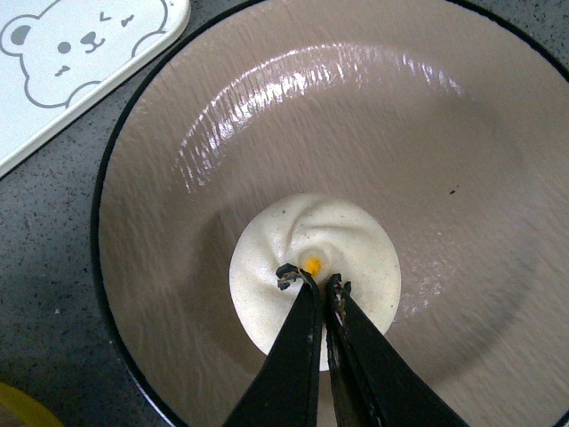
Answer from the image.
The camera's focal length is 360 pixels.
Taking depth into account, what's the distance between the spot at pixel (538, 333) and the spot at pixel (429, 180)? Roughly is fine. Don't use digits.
Eight centimetres
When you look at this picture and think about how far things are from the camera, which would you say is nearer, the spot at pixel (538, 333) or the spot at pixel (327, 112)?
The spot at pixel (538, 333)
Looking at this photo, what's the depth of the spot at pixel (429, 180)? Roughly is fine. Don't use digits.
Seventeen centimetres
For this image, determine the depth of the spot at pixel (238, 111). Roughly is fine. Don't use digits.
Eighteen centimetres
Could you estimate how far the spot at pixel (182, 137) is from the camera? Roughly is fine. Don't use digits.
Seventeen centimetres
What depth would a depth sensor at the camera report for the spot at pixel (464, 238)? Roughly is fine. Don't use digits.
Sixteen centimetres
